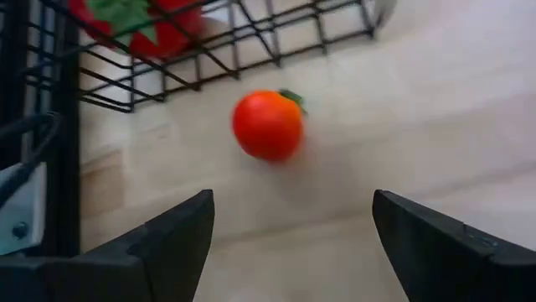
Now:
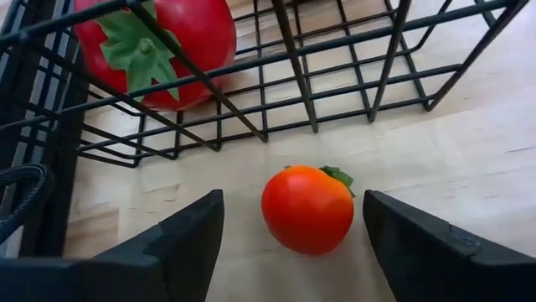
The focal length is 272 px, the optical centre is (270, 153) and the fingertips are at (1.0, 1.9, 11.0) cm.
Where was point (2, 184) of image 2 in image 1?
[20, 133]
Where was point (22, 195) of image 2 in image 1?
[38, 142]
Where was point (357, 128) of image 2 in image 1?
[315, 61]
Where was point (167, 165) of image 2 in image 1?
[158, 107]
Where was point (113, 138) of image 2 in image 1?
[109, 82]
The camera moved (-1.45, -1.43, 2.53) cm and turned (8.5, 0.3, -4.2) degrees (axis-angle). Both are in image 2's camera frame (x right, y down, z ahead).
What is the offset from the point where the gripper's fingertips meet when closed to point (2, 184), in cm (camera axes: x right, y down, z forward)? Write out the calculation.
In image 1: (20, 133)
Lens distortion: small
With the camera's turn undone = (20, 133) rotated by (-8.5, -0.3, 4.2) degrees = (19, 155)
Disparity in y = 155 - 184 = -29 px
Pixels from centre = 155 - 153 = 2 px
Depth = (focal length × move down - pixels from centre × move ahead) / disparity = (272 × (-1.43) - 2 × 2.53) / (-29) = (-388.96 - 5.06) / (-29) = -394.02 / (-29) = 13.6 cm
Right of the camera ≈ -13.6 cm
Down from the camera ≈ 1.6 cm
Offset = (right, down, depth) - fingertips = (-13.6, 1.6, 13.6) - (1.0, 1.9, 11.0) = (-14.6, -0.3, 2.6) cm
Would the fingertips close on that exact spot? no
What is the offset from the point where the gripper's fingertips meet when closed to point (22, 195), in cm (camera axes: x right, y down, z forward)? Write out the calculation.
In image 1: (38, 142)
Lens distortion: small
With the camera's turn undone = (38, 142) rotated by (-8.5, -0.3, 4.2) degrees = (35, 165)
Disparity in y = 165 - 195 = -30 px
Pixels from centre = 165 - 153 = 12 px
Depth = (focal length × move down - pixels from centre × move ahead) / disparity = (272 × (-1.43) - 12 × 2.53) / (-30) = (-388.96 - 30.36) / (-30) = -419.32 / (-30) = 14.0 cm
Right of the camera = (x - centre x) × depth / focal length = (22 - 270) × 14.0 / 272 = -12.8 cm
Down from the camera = (y - centre y) × depth / focal length = (195 - 153) × 14.0 / 272 = 2.2 cm
Offset = (right, down, depth) - fingertips = (-12.8, 2.2, 14.0) - (1.0, 1.9, 11.0) = (-13.8, 0.3, 3.0) cm
Would the fingertips close on that exact spot? no
